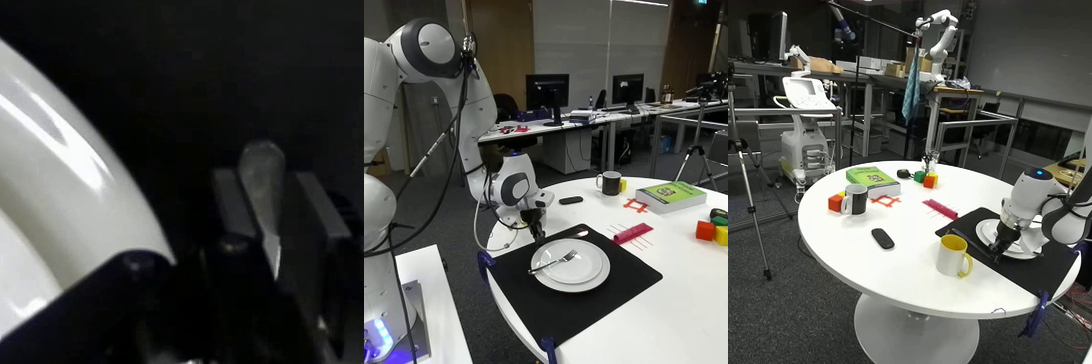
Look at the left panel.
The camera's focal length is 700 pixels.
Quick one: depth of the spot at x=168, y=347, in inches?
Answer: approximately 4.8 in
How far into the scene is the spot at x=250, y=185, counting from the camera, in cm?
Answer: approximately 17.6 cm
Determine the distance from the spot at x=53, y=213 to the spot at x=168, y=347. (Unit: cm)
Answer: approximately 5.3 cm
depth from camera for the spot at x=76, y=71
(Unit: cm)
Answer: approximately 16.8 cm
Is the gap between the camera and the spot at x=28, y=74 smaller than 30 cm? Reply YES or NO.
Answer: YES
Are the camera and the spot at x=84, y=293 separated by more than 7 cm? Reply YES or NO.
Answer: YES
